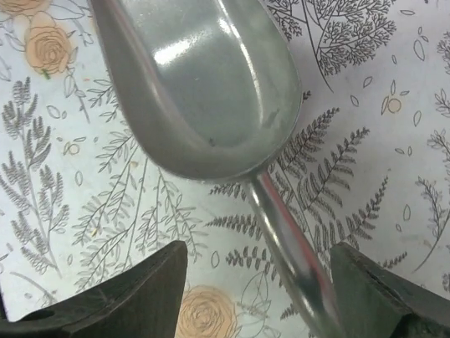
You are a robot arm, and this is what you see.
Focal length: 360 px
[request] From the wrist camera view, is the scoop on the gripper's left side? Yes or no?
[reply] yes
[request] How far is the scoop from where the picture was taken? No need to be exact.
[reply] 196 mm
